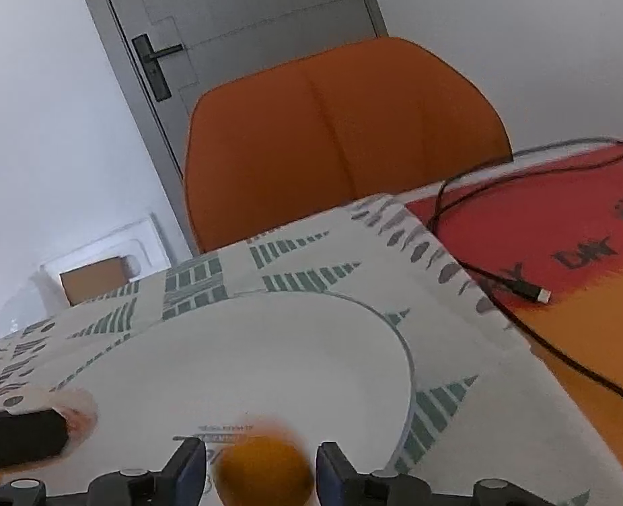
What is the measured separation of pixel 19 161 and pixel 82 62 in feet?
1.311

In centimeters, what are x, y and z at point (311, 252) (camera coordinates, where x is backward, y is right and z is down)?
(-41.6, 0.0, 0.0)

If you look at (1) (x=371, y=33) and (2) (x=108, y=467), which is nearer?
(2) (x=108, y=467)

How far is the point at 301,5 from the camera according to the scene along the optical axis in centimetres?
151.8

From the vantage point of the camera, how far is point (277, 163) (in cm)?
71.0

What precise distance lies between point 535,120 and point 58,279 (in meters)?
1.561

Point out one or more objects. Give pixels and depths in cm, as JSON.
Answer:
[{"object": "blurred orange fruit", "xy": [262, 481], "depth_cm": 11.6}]

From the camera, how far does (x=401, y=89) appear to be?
72.5cm

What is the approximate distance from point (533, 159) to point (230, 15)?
50.06 inches

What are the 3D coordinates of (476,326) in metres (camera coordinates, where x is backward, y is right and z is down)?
(-0.245, 0.085, 0.035)

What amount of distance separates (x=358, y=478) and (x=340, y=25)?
5.496 feet

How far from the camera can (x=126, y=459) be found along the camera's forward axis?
0.768ft

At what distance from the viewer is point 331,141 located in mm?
747

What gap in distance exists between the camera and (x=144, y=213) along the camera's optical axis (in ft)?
5.396

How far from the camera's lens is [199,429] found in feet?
0.806

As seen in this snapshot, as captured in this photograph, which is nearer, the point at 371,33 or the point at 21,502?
the point at 21,502

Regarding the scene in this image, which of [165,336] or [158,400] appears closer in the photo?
[158,400]

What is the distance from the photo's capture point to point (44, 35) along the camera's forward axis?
4.535 feet
